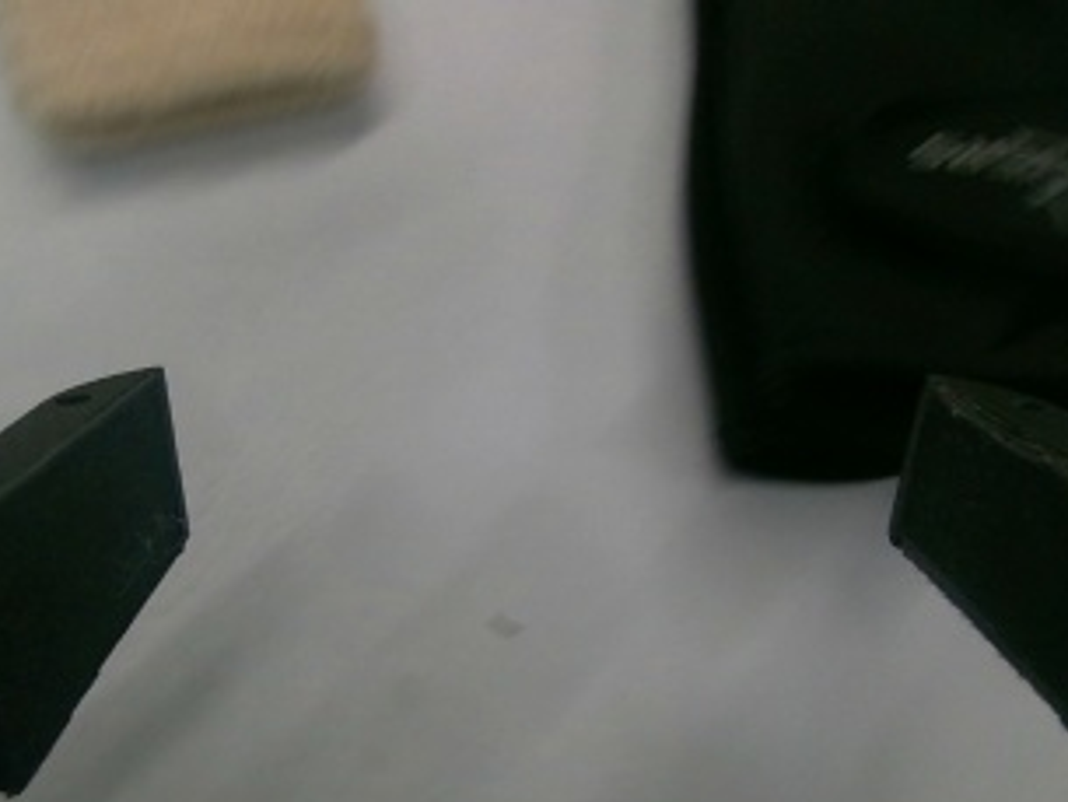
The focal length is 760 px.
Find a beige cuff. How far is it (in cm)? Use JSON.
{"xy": [180, 57], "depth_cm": 14.2}
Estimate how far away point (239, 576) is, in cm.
12.5
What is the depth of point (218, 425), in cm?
13.6
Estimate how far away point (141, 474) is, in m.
0.08
